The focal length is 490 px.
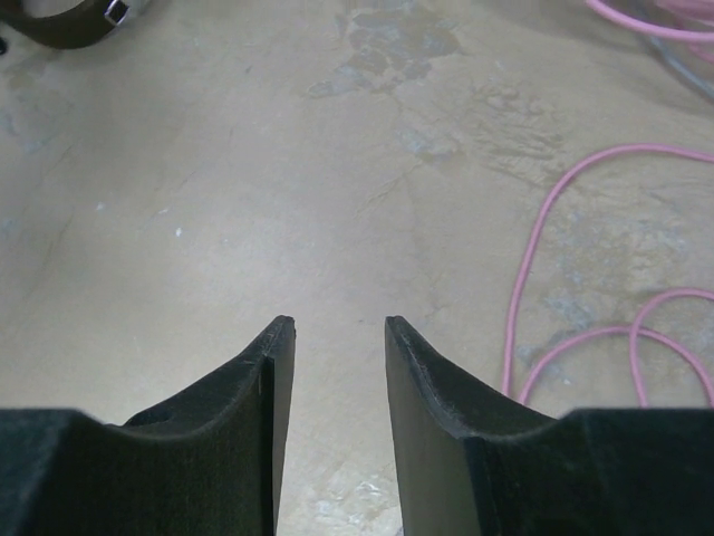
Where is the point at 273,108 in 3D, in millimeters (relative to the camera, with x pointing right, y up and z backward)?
(-63, 120, -366)

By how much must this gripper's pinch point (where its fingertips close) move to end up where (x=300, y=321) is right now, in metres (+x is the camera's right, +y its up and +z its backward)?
(-0.034, -0.019, -0.186)

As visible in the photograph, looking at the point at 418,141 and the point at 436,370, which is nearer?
the point at 436,370

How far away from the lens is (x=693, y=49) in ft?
1.073

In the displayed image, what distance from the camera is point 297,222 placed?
0.348 meters

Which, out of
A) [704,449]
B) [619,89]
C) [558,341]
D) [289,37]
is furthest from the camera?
[289,37]

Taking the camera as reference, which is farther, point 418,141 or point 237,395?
point 418,141

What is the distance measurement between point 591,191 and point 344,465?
9.59 inches

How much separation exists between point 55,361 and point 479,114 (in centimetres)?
36.1

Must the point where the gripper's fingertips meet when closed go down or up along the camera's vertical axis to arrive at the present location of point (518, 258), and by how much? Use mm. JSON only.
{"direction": "up", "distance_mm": 24}

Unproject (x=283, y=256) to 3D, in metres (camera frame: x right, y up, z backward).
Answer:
(-0.052, 0.008, -0.345)

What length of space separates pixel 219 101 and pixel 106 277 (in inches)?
6.31

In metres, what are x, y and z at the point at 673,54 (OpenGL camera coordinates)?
(0.212, 0.143, -0.330)

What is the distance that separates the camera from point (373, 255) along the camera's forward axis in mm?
337

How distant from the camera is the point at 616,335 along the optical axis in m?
0.307

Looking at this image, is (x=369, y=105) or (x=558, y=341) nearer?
(x=558, y=341)

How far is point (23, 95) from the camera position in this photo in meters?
0.400

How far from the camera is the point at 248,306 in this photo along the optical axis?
34.2 cm

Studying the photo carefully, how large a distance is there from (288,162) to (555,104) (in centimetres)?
19.1

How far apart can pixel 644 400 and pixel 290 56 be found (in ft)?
1.118

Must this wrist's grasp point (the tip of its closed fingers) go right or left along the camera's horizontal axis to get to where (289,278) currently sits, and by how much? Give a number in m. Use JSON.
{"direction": "left", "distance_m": 0.042}

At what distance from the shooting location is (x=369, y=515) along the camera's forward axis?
0.308 meters

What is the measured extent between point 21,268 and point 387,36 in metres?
0.336

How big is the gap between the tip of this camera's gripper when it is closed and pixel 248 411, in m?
0.071

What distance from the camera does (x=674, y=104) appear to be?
32.7 centimetres

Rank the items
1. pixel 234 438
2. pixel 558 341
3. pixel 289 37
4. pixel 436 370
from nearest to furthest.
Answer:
pixel 234 438
pixel 436 370
pixel 558 341
pixel 289 37

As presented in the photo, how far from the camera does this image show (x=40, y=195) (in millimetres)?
381
